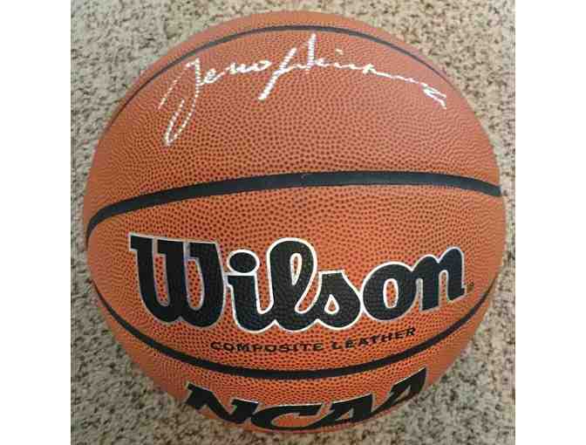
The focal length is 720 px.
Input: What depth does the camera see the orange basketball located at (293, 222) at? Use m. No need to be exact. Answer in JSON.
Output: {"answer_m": 0.39}
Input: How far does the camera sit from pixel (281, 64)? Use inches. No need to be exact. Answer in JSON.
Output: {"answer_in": 16}
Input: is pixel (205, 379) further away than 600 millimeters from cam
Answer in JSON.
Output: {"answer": false}
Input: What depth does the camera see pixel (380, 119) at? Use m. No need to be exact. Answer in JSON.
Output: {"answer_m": 0.40}
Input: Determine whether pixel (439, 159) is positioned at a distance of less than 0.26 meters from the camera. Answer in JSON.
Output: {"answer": false}
